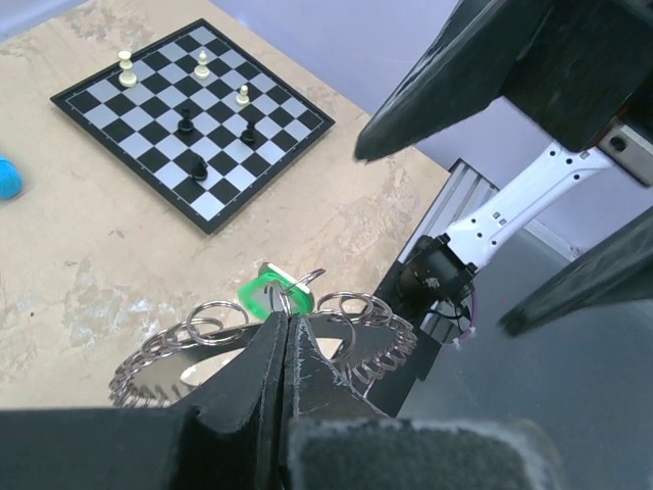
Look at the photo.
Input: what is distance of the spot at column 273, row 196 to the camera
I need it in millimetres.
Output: Its depth is about 687 millimetres.
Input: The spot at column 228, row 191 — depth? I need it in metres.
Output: I'd estimate 0.646 metres.
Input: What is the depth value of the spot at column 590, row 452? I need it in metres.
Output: It's 0.643 metres away.
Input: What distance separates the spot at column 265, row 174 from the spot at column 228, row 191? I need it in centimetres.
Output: Around 6.9 centimetres, point to point.
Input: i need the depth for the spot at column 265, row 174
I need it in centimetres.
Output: Maybe 68.1 centimetres.
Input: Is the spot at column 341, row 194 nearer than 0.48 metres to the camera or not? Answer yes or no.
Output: No
